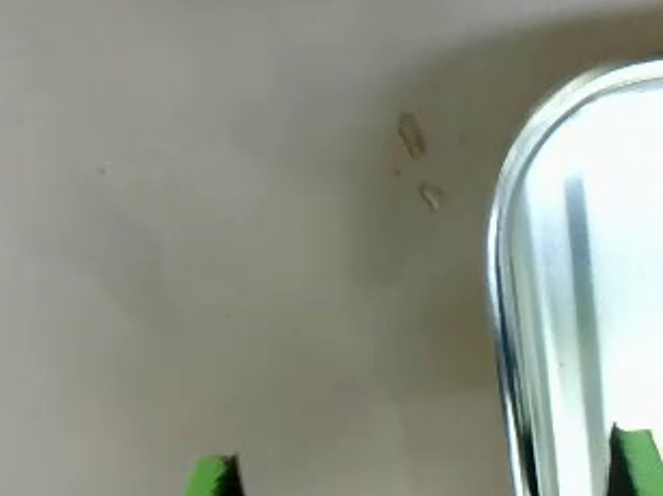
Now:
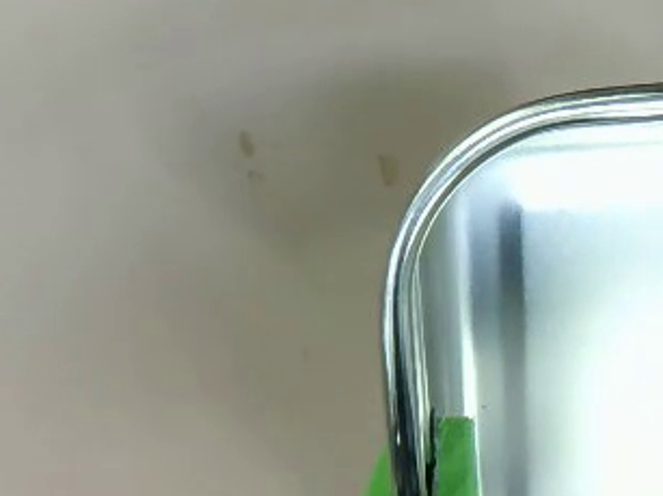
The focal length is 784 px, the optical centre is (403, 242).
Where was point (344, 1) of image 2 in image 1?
out of view
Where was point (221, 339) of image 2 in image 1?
[385, 467]
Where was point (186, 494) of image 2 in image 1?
out of view
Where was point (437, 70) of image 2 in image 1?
out of view
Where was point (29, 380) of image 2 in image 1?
out of view
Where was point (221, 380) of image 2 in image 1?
out of view
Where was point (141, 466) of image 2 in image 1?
out of view
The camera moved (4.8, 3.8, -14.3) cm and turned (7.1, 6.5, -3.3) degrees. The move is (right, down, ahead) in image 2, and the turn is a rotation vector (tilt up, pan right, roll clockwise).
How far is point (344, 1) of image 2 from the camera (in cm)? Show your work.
Match in image 1: out of view, so can't triangulate
Depth ≈ 31.1 cm
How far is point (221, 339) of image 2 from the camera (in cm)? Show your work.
Match in image 1: (385, 467)
Lens distortion: too large to triangulate
Depth ≈ 32.6 cm
